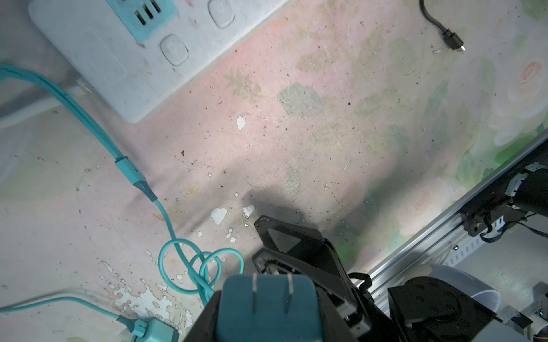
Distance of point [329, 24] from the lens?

17.4 centimeters

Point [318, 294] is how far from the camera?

8.6 centimeters

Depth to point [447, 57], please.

21.2 centimeters

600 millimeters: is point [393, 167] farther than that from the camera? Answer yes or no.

No

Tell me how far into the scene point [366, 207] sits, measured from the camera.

26.7 centimeters

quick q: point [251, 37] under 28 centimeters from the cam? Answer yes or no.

Yes

